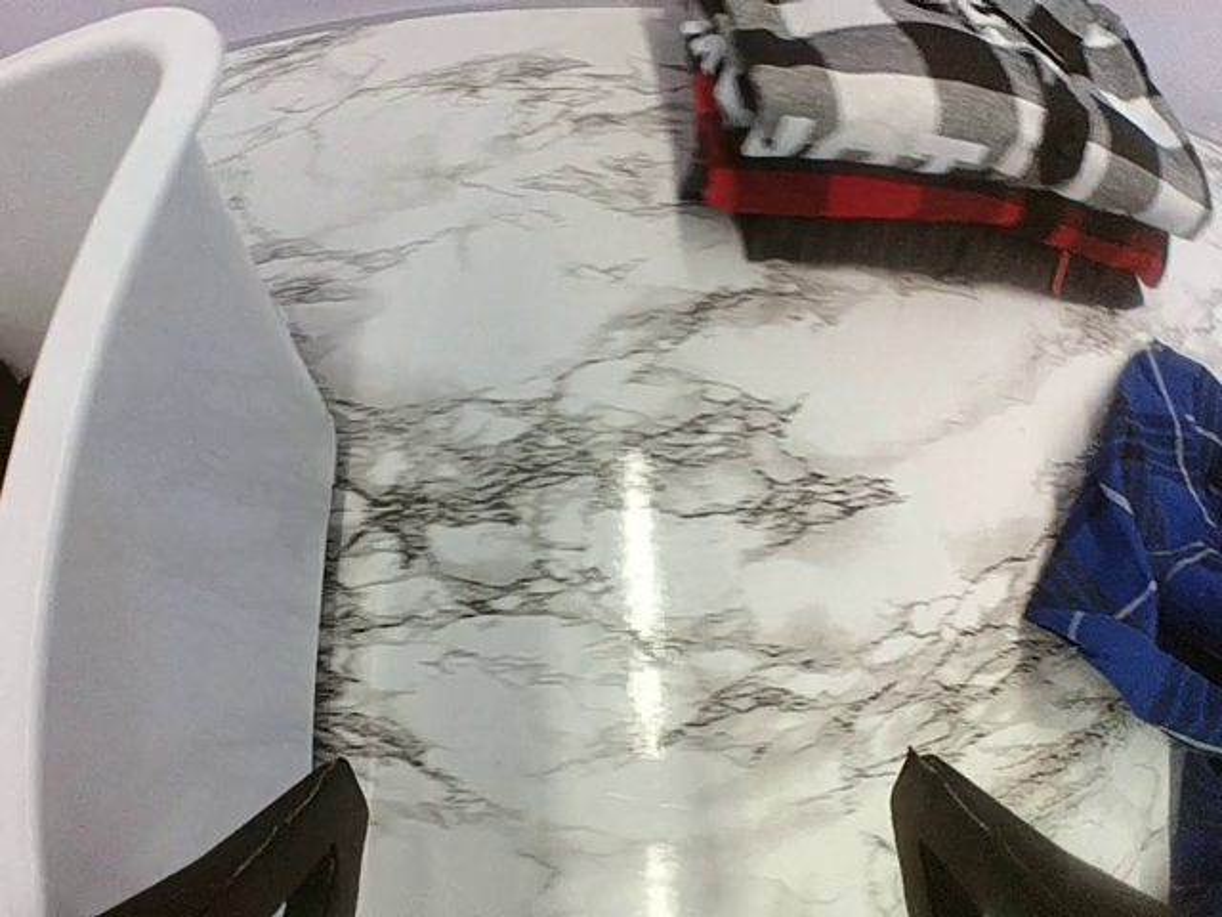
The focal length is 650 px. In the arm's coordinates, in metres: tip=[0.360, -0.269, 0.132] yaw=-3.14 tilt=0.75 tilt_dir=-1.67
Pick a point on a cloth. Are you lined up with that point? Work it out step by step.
Cloth: at (1028, 94)
Going straight down, the gripper lands at: (599, 736)
Gap right in the image ~ 0.155 m
Gap up in the image ~ 0.211 m
Image right, in the arm's axes = (cos(yaw), sin(yaw)) = (cos(-3.14), sin(-3.14)) = (-1.000, -0.002)
Image up, in the arm's axes = (-sin(yaw), cos(yaw)) = (0.002, -1.000)
Move = gap right * image right + gap up * image up = 0.155 * (-1.000, -0.002) + 0.211 * (0.002, -1.000) = (-0.155, -0.211) m
New position = tip + move = (0.360, -0.269) + (-0.155, -0.211) = (0.205, -0.480) m
Length of the move = sqrt((-0.155)**2 + (-0.211)**2) = 0.262 m
Lined up (within 0.02 m)? 0.262 >= 0.02, so no
